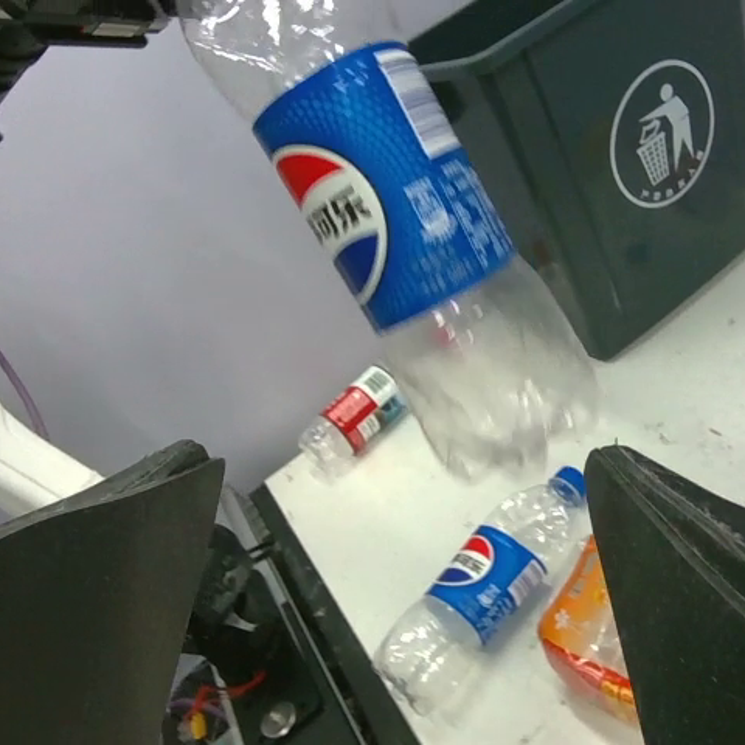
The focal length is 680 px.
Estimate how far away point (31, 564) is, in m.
0.078
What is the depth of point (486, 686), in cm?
48.9
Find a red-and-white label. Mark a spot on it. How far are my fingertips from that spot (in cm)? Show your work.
Where the fingertips would meet: at (400, 454), depth ≈ 14.9 cm
Red-and-white label: at (357, 418), depth ≈ 76.8 cm
Ahead = object depth - fingertip depth = 76.8 - 14.9 = 61.9 cm
Right of the fingertips ≈ -6.1 cm
Down from the fingertips ≈ 3.5 cm
Distance = sqrt(ahead^2 + right^2 + down^2) = sqrt(61.9^2 + (-6.1)^2 + 3.5^2) = 62.3 cm
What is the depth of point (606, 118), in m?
0.582
